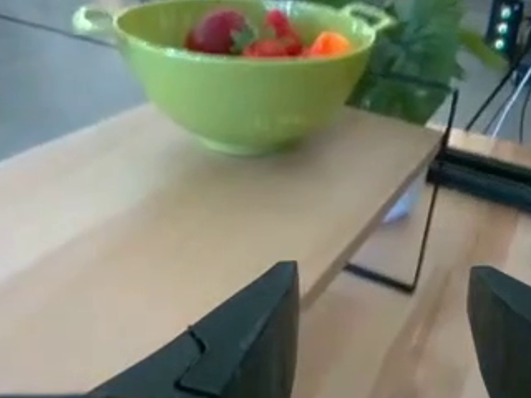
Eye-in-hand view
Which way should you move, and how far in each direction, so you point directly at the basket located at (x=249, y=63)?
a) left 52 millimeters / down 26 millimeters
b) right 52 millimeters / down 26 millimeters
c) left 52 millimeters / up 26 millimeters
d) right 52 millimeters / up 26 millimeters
c
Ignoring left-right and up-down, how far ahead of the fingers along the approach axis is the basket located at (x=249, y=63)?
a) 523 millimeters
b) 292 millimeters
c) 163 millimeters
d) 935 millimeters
c
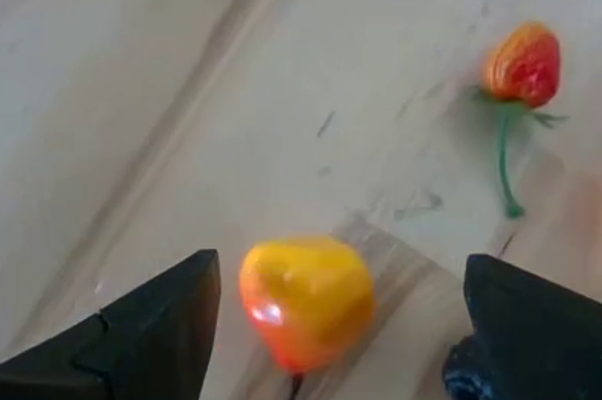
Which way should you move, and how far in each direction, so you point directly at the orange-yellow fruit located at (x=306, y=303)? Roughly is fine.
left 9 millimeters / down 8 millimeters
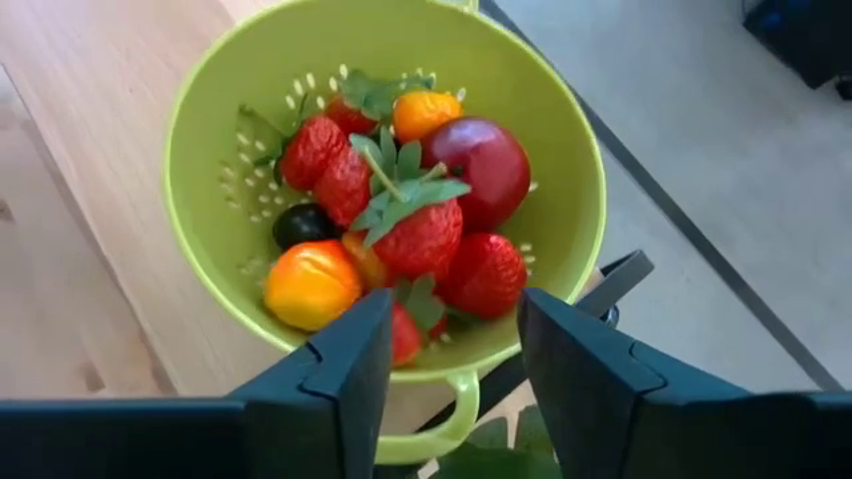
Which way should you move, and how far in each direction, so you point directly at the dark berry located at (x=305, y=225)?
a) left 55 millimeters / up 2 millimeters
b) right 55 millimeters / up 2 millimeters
a
